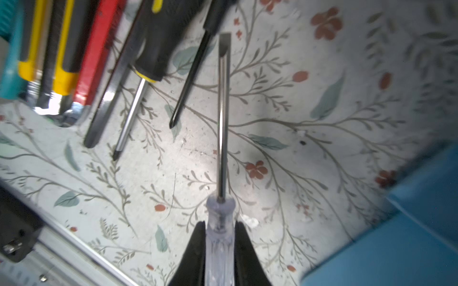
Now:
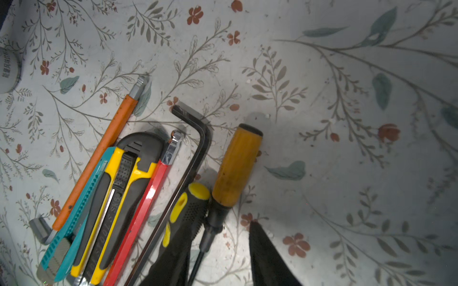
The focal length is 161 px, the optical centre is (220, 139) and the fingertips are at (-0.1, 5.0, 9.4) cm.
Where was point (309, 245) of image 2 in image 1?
[340, 22]
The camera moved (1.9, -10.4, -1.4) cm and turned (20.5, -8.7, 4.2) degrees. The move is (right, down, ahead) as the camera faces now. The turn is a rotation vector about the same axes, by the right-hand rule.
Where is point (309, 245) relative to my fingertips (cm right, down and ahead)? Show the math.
Match in image 1: (340, 22)
Lens distortion: small
With the camera's turn undone = (340, 22) rotated by (-20.5, 8.7, -4.2) degrees = (348, 78)
Parallax in y = 78 − 245 = -167 px
Pixels from centre = 78 − 139 = -61 px
Depth = (focal length × move down − pixels from centre × move ahead) ÷ parallax = (161 × (-10.4) − (-61) × (-1.4)) ÷ (-167) = (-1674.4 − 85.4) ÷ (-167) = -1759.8 ÷ (-167) = 10.5 cm
Right of the camera ≈ 5.8 cm
Down from the camera ≈ 6.5 cm
Offset = (right, down, depth) − fingertips = (5.8, 6.5, 10.5) − (-0.1, 5.0, 9.4) = (5.9, 1.5, 1.1) cm
Between the fingers? no
